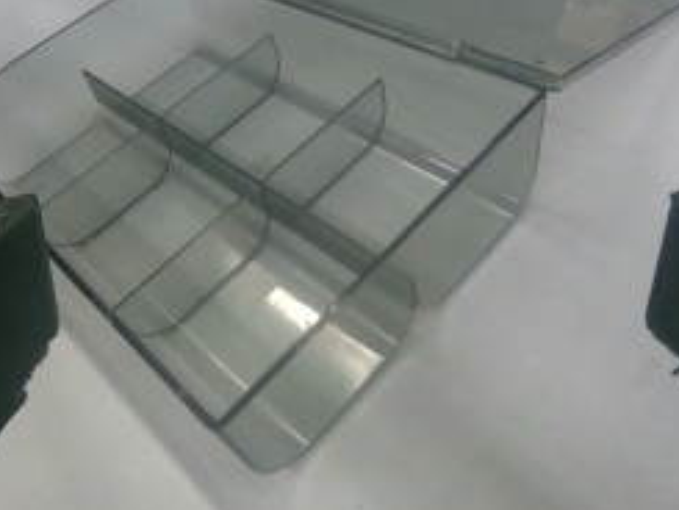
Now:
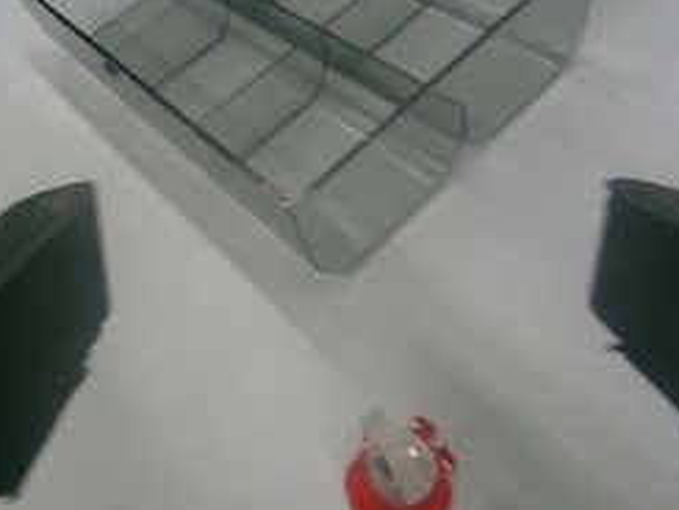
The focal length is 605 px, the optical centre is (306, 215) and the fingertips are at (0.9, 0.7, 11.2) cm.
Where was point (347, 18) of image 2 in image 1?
[290, 167]
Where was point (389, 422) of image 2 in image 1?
out of view
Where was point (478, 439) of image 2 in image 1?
out of view
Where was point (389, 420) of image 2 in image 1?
out of view
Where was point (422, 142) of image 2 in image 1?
[373, 311]
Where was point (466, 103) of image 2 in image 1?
[416, 276]
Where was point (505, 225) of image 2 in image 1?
[465, 403]
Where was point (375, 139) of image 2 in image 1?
[318, 334]
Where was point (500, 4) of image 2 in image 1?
[448, 144]
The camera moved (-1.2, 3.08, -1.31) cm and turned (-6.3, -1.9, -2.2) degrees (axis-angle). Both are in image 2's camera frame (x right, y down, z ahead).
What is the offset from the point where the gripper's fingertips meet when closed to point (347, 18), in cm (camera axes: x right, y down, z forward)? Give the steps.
Match in image 1: (290, 167)
Lens distortion: small
Without the rotation = (290, 167) rotated by (6.3, 1.9, 2.2) degrees = (313, 99)
Disparity in y = 99 - 18 = 81 px
Pixels from centre = 99 - 215 = -116 px
Depth = (focal length · move down - pixels from centre · move ahead) / disparity = (605 · 3.08 - (-116) · (-1.31)) / 81 = (1863.4 - 151.96) / 81 = 1711.44 / 81 = 21.1 cm
Right of the camera = (x - centre x) · depth / focal length = (347 - 306) · 21.1 / 605 = 1.4 cm
Down from the camera = (y - centre y) · depth / focal length = (18 - 215) · 21.1 / 605 = -6.9 cm
Offset = (right, down, depth) - fingertips = (1.4, -6.9, 21.1) - (0.9, 0.7, 11.2) = (0.5, -7.6, 9.9) cm
Between the fingers? no
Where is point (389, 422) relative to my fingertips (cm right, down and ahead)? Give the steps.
Match in image 1: out of view, so can't triangulate
Depth by eye ≈ 13.8 cm
Right of the camera = (x - centre x) · depth / focal length = (389 - 306) · 13.8 / 605 = 1.9 cm
Down from the camera = (y - centre y) · depth / focal length = (422 - 215) · 13.8 / 605 = 4.7 cm
Offset = (right, down, depth) - fingertips = (1.9, 4.7, 13.8) - (0.9, 0.7, 11.2) = (1.0, 4.0, 2.6) cm
Between the fingers? no
